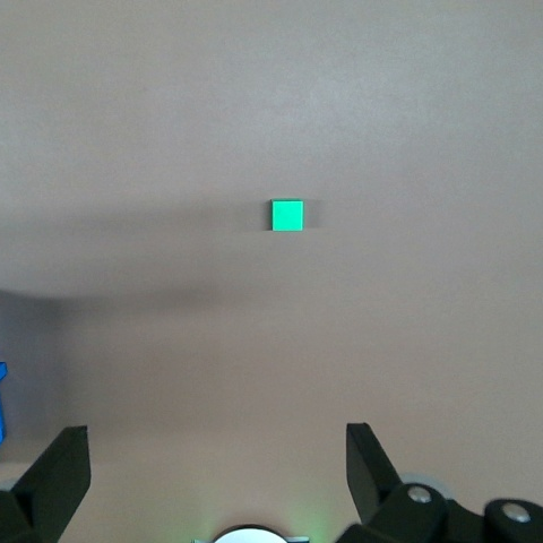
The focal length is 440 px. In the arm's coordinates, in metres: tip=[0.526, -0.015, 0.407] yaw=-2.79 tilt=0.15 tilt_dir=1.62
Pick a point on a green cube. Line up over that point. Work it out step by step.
Green cube: pixel (287, 212)
Spot straight below the gripper: (249, 238)
Error right in the picture ≈ 0.047 m
Error up in the picture ≈ 0.037 m
Picture right, in the arm's axes = (cos(yaw), sin(yaw)) = (cos(-2.79), sin(-2.79)) = (-0.939, -0.344)
Picture up, in the arm's axes = (-sin(yaw), cos(yaw)) = (0.344, -0.939)
Move = error right × picture right + error up × picture up = 0.047 × (-0.939, -0.344) + 0.037 × (0.344, -0.939) = (-0.031, -0.051) m
Goal = tip + move = (0.526, -0.015) + (-0.031, -0.051) = (0.495, -0.066) m
Length of the move = √((-0.031)² + (-0.051)²) = 0.060 m
Lined up already (within 0.02 m)? 0.060 ≥ 0.02, so no
